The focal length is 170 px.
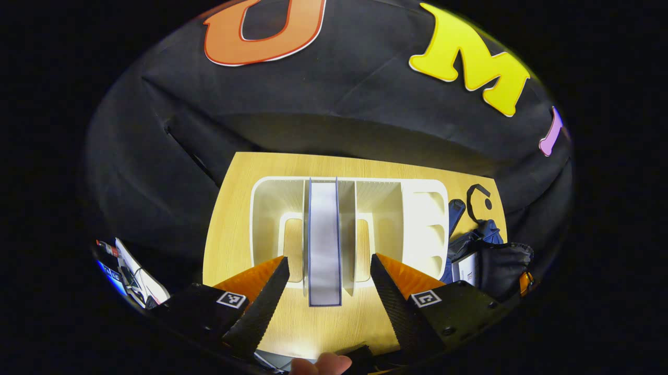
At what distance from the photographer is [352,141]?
428mm

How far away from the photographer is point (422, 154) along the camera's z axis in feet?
1.47

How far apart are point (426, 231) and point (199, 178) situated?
2.827 ft

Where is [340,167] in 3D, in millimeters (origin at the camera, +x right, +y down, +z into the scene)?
(18, -70, 472)

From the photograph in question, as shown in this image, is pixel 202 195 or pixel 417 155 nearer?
pixel 417 155

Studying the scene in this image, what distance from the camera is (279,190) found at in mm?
283

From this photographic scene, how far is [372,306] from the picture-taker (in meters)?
0.30

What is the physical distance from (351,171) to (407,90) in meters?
0.29

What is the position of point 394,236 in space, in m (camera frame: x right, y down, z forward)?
(0.110, 0.098, 0.274)

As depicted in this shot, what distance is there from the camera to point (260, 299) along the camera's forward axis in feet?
0.24

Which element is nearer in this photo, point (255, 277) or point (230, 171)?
point (255, 277)

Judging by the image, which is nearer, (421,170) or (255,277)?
(255,277)

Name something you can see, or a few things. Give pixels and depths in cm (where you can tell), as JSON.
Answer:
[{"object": "bookshelf", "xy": [425, 224], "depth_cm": 24.2}, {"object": "book", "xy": [323, 239]}]

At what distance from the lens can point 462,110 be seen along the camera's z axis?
255mm

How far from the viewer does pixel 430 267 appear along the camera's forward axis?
9.07 inches

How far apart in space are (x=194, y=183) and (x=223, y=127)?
398 mm

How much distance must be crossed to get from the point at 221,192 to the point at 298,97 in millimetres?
360

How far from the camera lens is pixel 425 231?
244 millimetres
